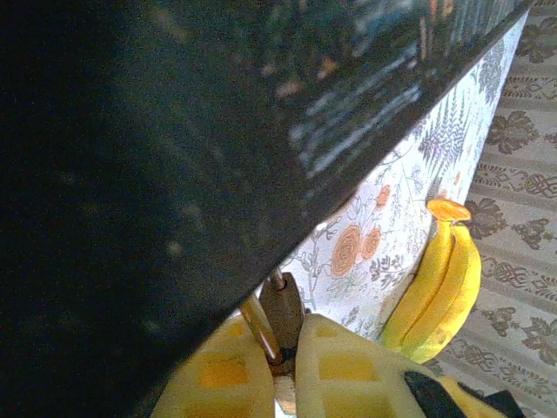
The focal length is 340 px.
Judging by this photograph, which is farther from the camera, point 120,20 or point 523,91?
point 523,91

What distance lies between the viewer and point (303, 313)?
0.088 m

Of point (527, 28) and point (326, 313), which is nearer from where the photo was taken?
point (326, 313)

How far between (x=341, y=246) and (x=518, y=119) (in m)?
0.466

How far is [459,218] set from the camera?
0.347m

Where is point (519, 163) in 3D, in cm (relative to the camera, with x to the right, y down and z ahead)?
(36.6, -7.1, 51.7)

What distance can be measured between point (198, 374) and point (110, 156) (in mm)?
47

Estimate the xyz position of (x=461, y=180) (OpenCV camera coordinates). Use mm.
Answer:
(242, -39, 453)

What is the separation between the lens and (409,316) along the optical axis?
36.0 centimetres

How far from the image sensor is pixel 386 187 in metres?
0.264

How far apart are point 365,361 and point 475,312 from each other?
566 millimetres

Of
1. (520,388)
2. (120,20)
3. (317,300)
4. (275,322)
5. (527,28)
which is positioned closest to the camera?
(120,20)

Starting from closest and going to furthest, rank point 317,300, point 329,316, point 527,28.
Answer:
point 317,300 → point 329,316 → point 527,28

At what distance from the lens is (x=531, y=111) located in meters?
0.513

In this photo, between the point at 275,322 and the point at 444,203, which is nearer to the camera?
the point at 275,322

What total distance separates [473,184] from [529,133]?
4.18 inches

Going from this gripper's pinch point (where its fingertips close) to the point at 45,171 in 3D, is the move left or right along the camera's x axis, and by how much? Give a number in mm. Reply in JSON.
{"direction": "left", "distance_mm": 26}

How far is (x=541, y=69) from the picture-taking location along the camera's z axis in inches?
20.05

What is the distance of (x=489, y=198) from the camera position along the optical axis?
1.762 feet

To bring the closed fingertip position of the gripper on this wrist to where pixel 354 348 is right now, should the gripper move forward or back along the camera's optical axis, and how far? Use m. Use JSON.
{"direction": "back", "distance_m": 0.022}

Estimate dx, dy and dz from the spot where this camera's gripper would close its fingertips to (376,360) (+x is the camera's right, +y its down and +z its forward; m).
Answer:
(0.017, -0.004, -0.026)

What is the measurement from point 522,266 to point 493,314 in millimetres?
85

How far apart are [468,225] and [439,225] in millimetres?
215

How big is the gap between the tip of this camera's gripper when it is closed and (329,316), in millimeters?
168

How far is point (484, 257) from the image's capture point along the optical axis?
535 millimetres

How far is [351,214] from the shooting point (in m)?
0.231

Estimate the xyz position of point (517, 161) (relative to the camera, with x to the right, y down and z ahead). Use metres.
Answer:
(0.364, -0.074, 0.518)
